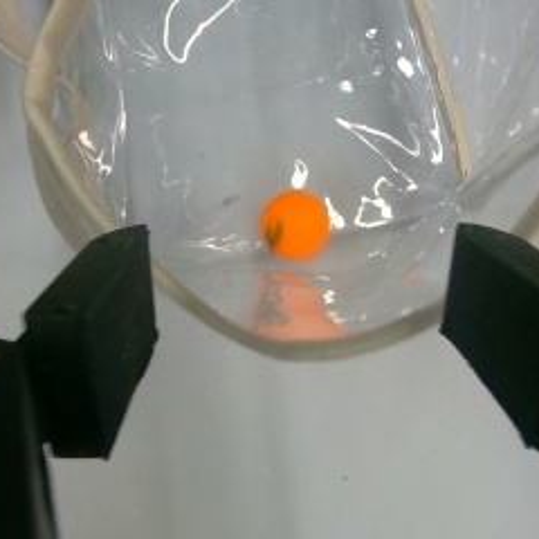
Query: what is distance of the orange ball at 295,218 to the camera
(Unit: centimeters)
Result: 30.0 cm
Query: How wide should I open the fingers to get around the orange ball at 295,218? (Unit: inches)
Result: 1.7 in
